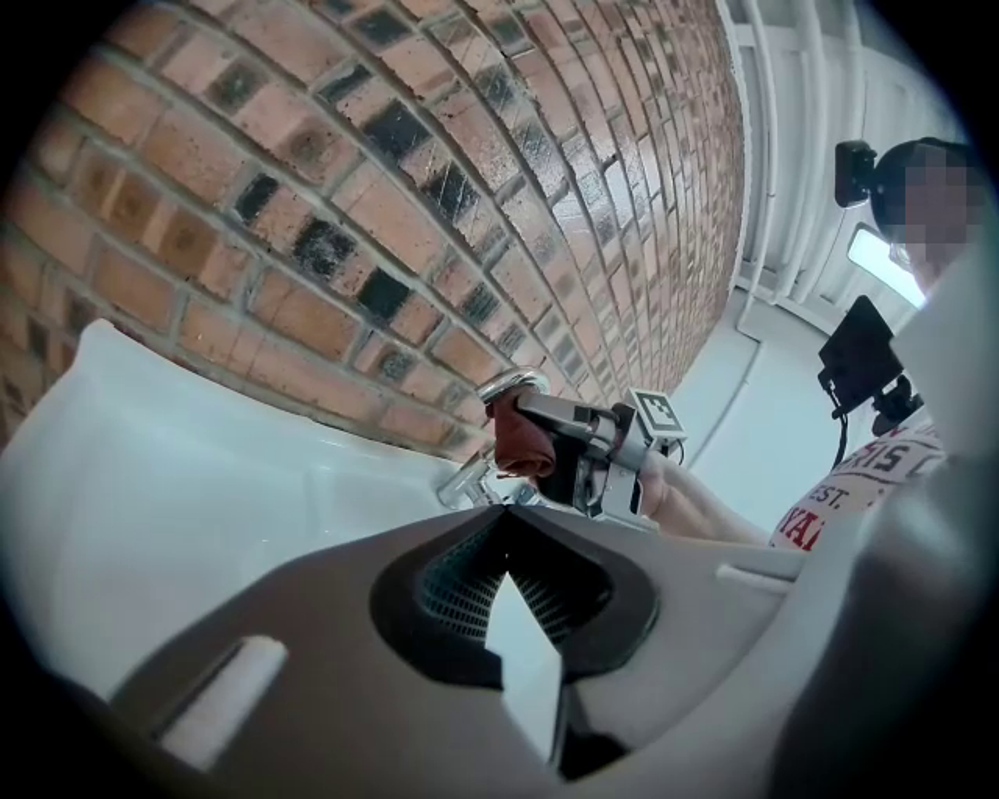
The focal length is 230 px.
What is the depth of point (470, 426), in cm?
40.8
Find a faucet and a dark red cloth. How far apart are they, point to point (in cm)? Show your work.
Faucet: at (465, 484), depth ≈ 36.5 cm
Dark red cloth: at (525, 453), depth ≈ 21.7 cm
Offset across the image ≈ 11.9 cm
Depth offset = 36.5 - 21.7 = 14.8 cm
Straight-line distance = sqrt(offset across the image^2 + depth offset^2) = sqrt(11.9^2 + 14.8^2) = 19.0 cm
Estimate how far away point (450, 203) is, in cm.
19.5
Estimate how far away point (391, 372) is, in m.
0.267
